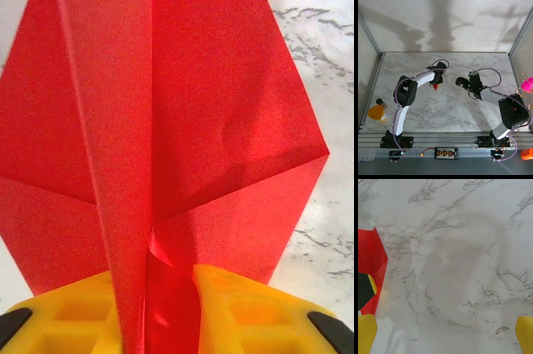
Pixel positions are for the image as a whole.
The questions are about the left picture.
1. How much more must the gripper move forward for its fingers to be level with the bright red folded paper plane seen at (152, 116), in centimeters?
1.7 centimeters
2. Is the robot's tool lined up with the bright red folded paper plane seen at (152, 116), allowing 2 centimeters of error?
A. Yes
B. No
B
